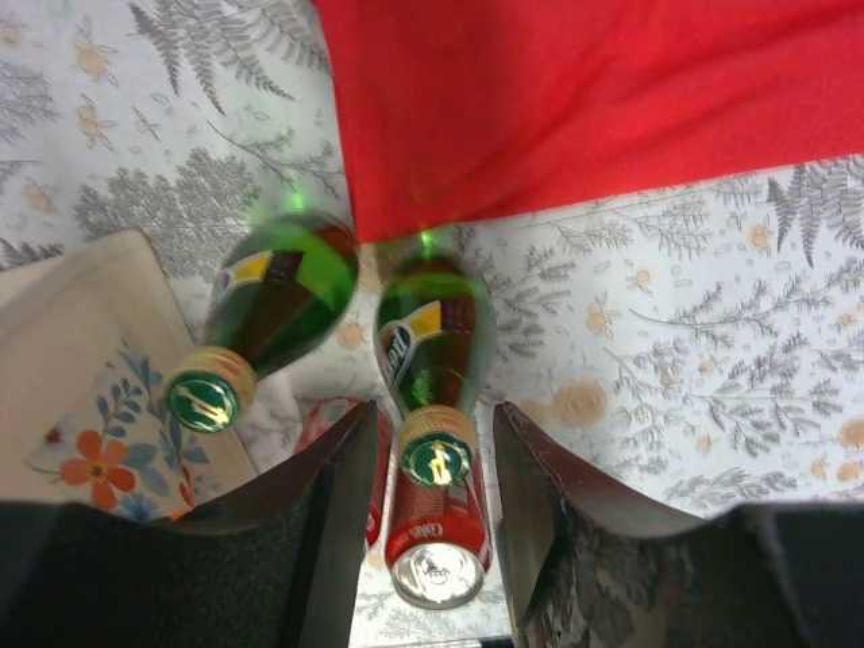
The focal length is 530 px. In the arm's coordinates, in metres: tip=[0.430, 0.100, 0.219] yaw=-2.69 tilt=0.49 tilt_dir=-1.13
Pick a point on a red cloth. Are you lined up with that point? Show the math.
Red cloth: pixel (488, 108)
Going straight down, the gripper lands at: (435, 236)
Offset right in the picture ≈ 0.030 m
Offset up in the picture ≈ 0.076 m
Picture right, in the arm's axes = (cos(yaw), sin(yaw)) = (cos(-2.69), sin(-2.69)) = (-0.900, -0.436)
Picture up, in the arm's axes = (-sin(yaw), cos(yaw)) = (0.436, -0.900)
Move = offset right × picture right + offset up × picture up = 0.030 × (-0.900, -0.436) + 0.076 × (0.436, -0.900) = (0.006, -0.081) m
Goal = tip + move = (0.430, 0.100) + (0.006, -0.081) = (0.436, 0.019) m
Distance to move = √(0.006² + (-0.081)²) = 0.081 m
Lined up (within 0.02 m)? 0.081 ≥ 0.02, so no
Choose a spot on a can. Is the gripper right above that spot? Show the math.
Can: pixel (439, 543)
Going straight down, the gripper lands at: (435, 236)
Offset right in the picture ≈ 0.003 m
Offset up in the picture ≈ -0.148 m
Picture right, in the arm's axes = (cos(yaw), sin(yaw)) = (cos(-2.69), sin(-2.69)) = (-0.900, -0.436)
Picture up, in the arm's axes = (-sin(yaw), cos(yaw)) = (0.436, -0.900)
Move = offset right × picture right + offset up × picture up = 0.003 × (-0.900, -0.436) + (-0.148) × (0.436, -0.900) = (-0.067, 0.132) m
Goal = tip + move = (0.430, 0.100) + (-0.067, 0.132) = (0.363, 0.232) m
Distance to move = √((-0.067)² + 0.132²) = 0.148 m
Lined up (within 0.02 m)? 0.148 ≥ 0.02, so no
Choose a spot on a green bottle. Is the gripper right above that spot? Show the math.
Green bottle: pixel (284, 286)
Going straight down, the gripper lands at: (435, 236)
Offset right in the picture ≈ -0.065 m
Offset up in the picture ≈ 0.004 m
Picture right, in the arm's axes = (cos(yaw), sin(yaw)) = (cos(-2.69), sin(-2.69)) = (-0.900, -0.436)
Picture up, in the arm's axes = (-sin(yaw), cos(yaw)) = (0.436, -0.900)
Move = offset right × picture right + offset up × picture up = -0.065 × (-0.900, -0.436) + 0.004 × (0.436, -0.900) = (0.060, 0.025) m
Goal = tip + move = (0.430, 0.100) + (0.060, 0.025) = (0.490, 0.125) m
Distance to move = √(0.060² + 0.025²) = 0.065 m
Lined up (within 0.02 m)? 0.065 ≥ 0.02, so no
